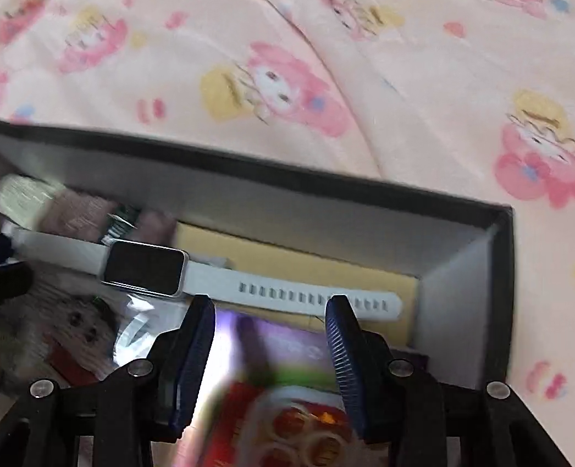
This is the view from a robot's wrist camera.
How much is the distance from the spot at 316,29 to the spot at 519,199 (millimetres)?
181 mm
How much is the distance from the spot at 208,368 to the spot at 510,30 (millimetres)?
328 mm
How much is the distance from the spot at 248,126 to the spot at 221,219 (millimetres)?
74 mm
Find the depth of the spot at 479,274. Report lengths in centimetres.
11.3 cm
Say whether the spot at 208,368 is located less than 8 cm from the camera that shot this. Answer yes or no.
No
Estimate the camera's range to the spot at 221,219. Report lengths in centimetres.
16.4 cm
